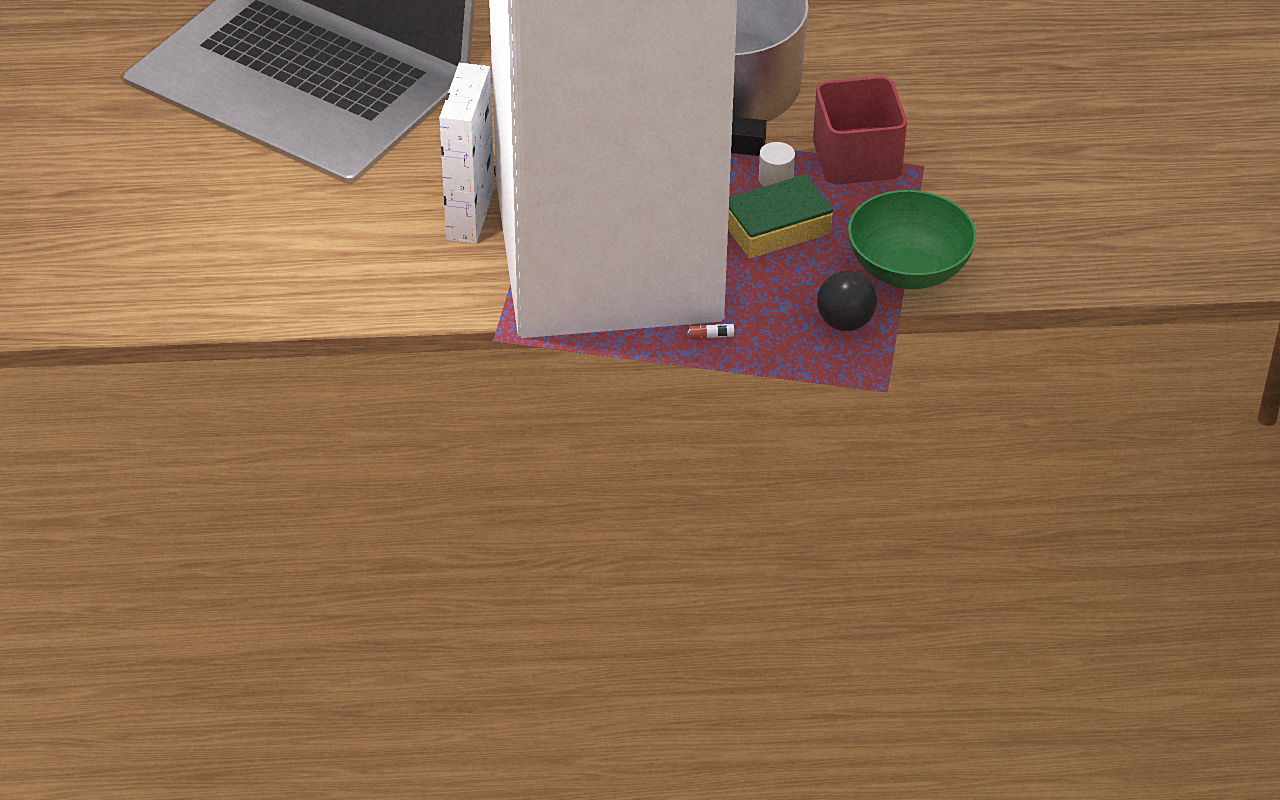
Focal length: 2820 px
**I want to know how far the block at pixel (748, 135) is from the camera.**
3.34 m

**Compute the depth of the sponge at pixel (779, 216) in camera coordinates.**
3.22 m

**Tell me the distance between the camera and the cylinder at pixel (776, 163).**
3.29 m

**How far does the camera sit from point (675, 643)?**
3.86 m

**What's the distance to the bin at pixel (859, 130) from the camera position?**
3.27 m

